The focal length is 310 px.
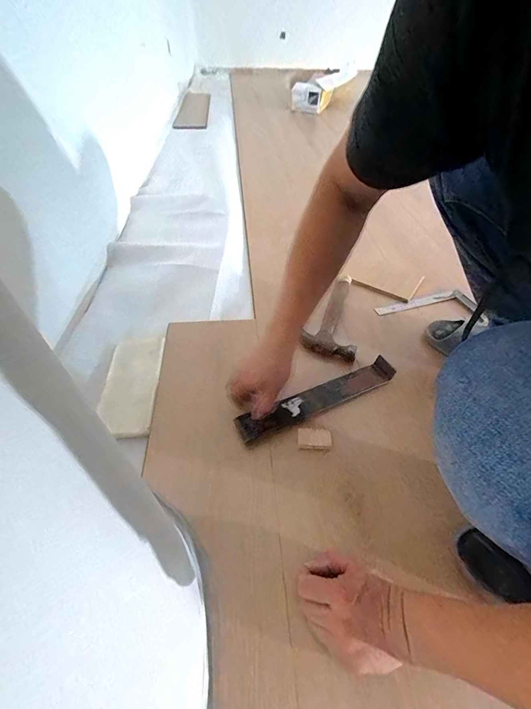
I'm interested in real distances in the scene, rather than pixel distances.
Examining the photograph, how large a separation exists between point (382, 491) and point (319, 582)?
0.587 feet

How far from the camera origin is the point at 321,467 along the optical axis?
50.4 cm

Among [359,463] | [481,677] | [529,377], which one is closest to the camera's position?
[529,377]

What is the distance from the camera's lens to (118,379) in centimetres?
61.3

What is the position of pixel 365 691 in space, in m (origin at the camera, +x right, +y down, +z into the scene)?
(0.111, 0.374, 0.348)

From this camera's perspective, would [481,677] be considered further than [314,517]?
No

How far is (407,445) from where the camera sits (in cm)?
53.3

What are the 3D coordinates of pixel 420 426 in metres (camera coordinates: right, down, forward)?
(0.279, 0.129, 0.563)

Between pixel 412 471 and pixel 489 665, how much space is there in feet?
0.835

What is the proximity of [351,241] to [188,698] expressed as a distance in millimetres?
589

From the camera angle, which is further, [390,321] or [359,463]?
[390,321]

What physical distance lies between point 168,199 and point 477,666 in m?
1.424

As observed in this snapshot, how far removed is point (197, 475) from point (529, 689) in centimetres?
41.0

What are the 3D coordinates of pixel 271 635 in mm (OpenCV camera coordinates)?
(7, 337, 376)

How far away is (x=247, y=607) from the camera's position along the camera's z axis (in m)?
0.388

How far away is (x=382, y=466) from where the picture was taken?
511 millimetres

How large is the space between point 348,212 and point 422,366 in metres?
0.375

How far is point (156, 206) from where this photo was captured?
1176 millimetres

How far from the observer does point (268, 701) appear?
34.0 centimetres

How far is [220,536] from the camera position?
17.11 inches

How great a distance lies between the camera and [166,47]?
6.195ft

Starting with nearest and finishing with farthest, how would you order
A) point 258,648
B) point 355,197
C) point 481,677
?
point 481,677 < point 258,648 < point 355,197

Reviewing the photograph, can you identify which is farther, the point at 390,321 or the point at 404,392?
the point at 390,321
